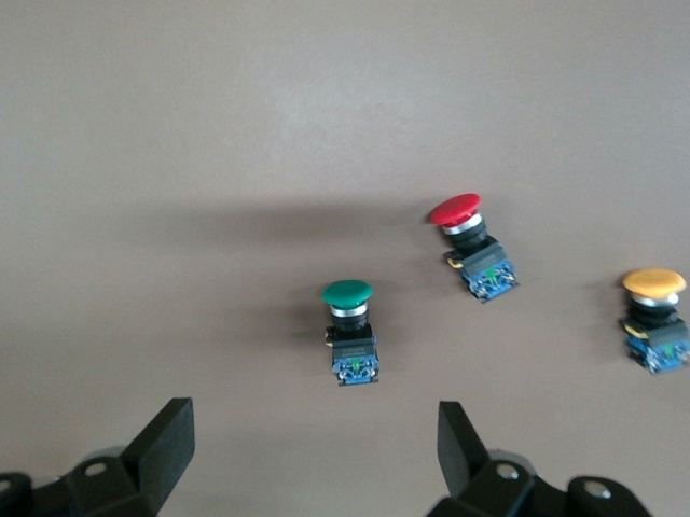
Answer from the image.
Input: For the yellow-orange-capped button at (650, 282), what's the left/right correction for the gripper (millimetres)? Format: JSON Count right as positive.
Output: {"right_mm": 253}
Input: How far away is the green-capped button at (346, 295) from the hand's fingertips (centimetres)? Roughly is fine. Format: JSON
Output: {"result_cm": 16}
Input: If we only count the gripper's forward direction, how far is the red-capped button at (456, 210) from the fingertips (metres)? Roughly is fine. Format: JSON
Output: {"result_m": 0.15}
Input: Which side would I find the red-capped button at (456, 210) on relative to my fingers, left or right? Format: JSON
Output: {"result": "right"}
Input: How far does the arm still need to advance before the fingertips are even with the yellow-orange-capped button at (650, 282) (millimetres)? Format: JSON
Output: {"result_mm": 165}
